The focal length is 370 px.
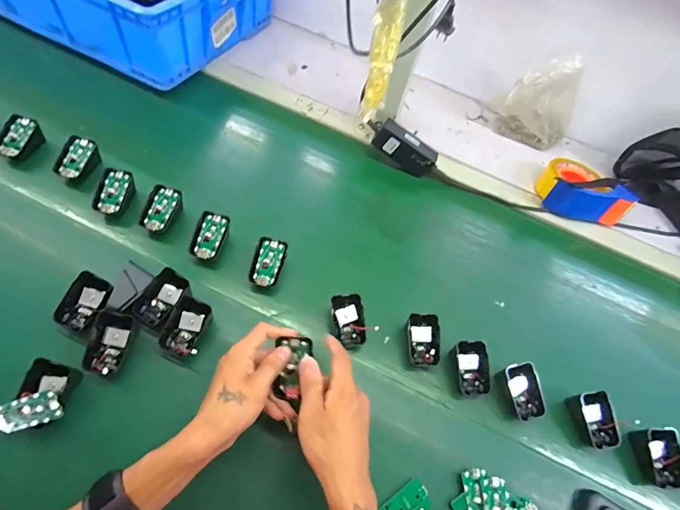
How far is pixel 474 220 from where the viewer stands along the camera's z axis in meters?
0.699

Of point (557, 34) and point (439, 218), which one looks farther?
point (557, 34)

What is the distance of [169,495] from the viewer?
0.349m

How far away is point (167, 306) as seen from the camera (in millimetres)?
477

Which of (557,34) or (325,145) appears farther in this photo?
(557,34)

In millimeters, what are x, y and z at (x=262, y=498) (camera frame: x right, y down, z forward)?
(-97, 304, 468)

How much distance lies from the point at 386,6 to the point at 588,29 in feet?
2.845

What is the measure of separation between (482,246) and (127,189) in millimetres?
590

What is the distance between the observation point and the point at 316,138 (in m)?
0.720

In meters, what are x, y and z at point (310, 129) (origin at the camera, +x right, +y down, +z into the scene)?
(-0.057, -0.245, 0.730)

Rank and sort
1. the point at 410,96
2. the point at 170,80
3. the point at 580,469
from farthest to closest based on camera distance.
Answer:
the point at 410,96 > the point at 170,80 > the point at 580,469

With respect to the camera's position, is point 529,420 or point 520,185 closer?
point 529,420

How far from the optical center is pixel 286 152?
680 mm

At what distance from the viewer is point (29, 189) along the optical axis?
1.860 feet

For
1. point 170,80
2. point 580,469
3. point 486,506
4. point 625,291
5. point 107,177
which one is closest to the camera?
point 486,506

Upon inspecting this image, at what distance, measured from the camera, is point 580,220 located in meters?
0.699

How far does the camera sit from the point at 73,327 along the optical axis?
0.451 metres

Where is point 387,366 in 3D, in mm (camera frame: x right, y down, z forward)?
(65, 153, 514)

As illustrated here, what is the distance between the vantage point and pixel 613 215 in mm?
679

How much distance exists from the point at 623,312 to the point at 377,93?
2.022 ft

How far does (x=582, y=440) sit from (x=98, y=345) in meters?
0.634

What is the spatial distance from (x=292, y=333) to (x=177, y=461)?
159mm

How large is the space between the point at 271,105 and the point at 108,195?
1.151ft
